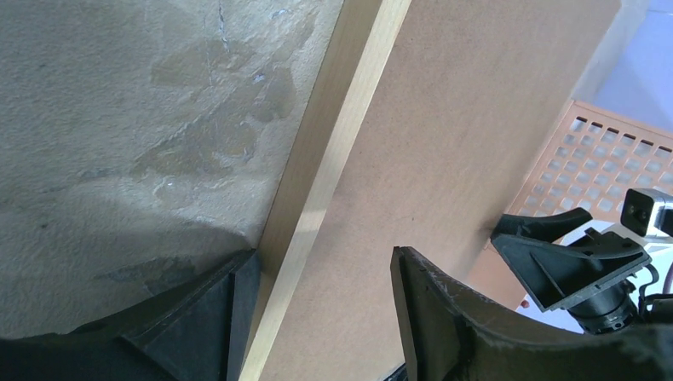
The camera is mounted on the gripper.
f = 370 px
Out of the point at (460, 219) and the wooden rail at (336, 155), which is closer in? the wooden rail at (336, 155)
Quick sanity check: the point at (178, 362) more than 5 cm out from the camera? yes
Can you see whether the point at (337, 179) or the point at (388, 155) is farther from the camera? the point at (388, 155)
